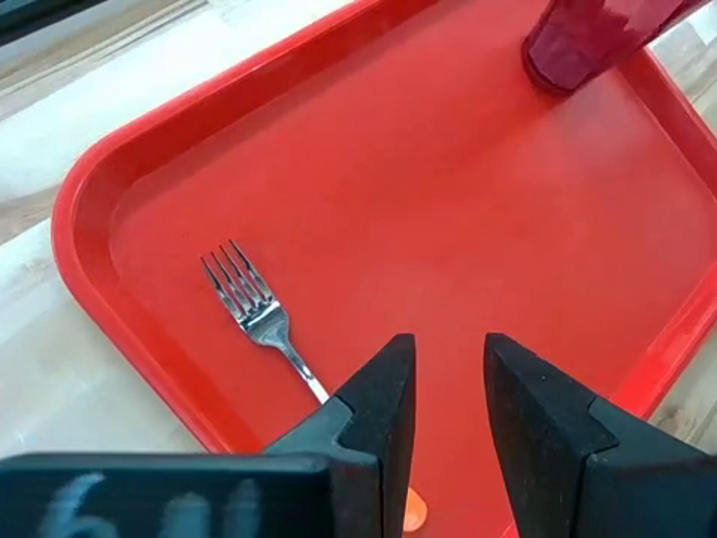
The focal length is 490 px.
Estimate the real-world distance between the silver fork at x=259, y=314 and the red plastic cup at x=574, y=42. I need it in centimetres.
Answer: 30.1
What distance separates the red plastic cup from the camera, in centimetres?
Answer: 36.2
